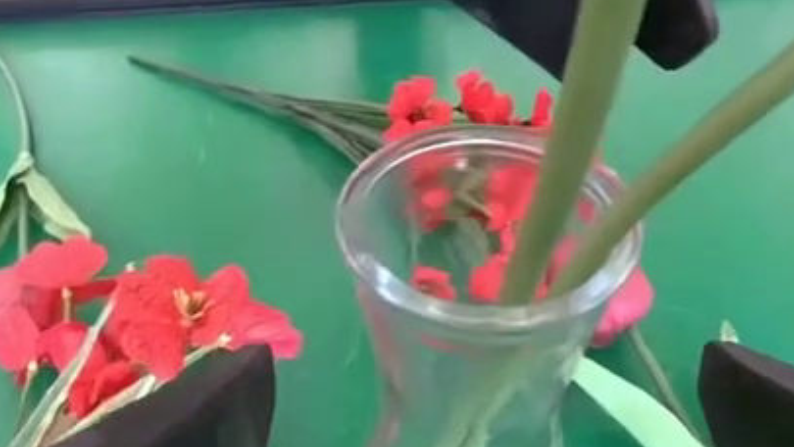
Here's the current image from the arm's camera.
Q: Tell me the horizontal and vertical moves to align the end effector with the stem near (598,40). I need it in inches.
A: Jog 0.3 in right and 2.2 in up.
